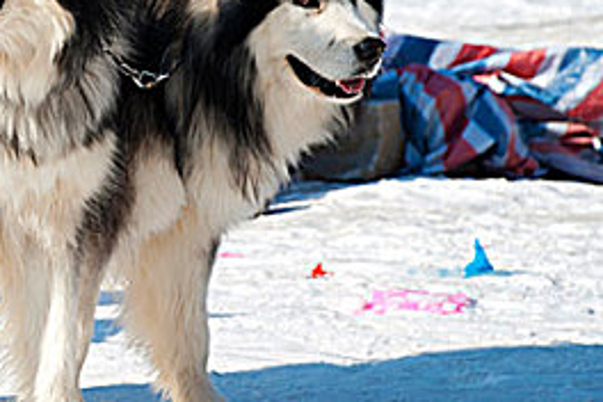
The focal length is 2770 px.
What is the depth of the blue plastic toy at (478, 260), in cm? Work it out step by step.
Opposite edges: (478, 239), (478, 276)
Actual size ≈ 15.0 cm
Size in pixels = 276 - 239 = 37 px
Distance from the camera = focal length * actual size / size in pixels = 2770 * 15.0 / 37 = 1123.0 cm
